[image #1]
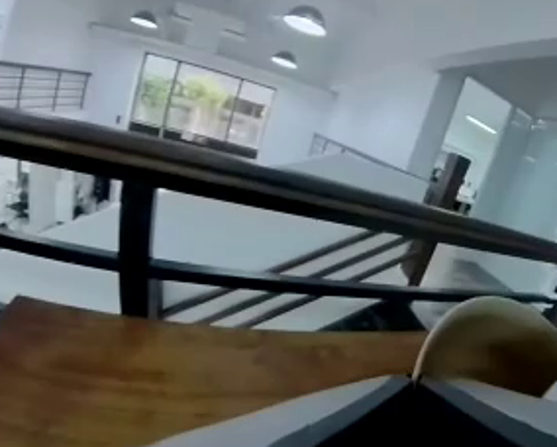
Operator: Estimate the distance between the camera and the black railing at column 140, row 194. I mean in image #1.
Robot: I'd estimate 0.57m.
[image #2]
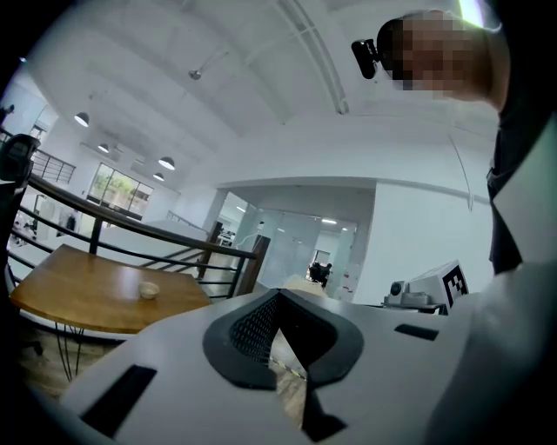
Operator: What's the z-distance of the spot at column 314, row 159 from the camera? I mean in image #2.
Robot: 1.64m from the camera.
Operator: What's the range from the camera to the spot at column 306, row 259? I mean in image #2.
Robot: Roughly 3.31m.
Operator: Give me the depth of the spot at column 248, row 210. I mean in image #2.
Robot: Close to 4.66m.
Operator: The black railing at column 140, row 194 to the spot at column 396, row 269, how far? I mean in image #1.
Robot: Close to 2.27m.
